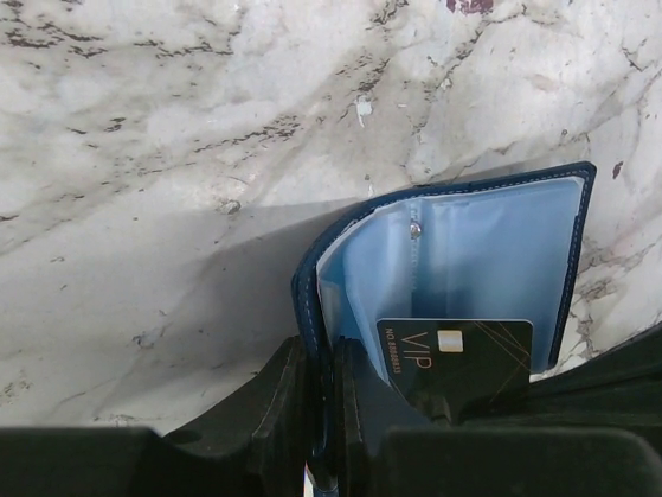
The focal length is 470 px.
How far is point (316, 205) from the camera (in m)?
0.150
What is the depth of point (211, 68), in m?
0.116
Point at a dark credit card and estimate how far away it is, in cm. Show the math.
Location: (452, 367)
Endpoints: (388, 369), (529, 371)
Span in pixels = √((529 − 388)² + (371 − 369)²) = 141 px
Actual span ≈ 5.2 cm
Depth = focal length × actual span / span in pixels = 470 × 5.2 / 141 = 17.3 cm
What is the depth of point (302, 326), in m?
0.141
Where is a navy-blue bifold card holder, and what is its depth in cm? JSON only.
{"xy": [484, 249], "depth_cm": 18.0}
